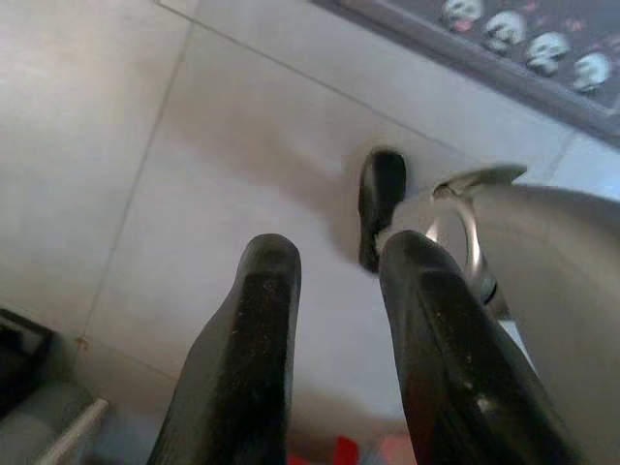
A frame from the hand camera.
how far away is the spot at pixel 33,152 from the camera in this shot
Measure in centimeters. ~60.5 cm
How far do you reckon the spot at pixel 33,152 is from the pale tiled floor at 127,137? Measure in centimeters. ~15.5 cm
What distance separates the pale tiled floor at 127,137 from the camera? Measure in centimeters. ~59.6 cm
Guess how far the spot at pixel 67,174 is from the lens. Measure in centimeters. ~61.4 cm
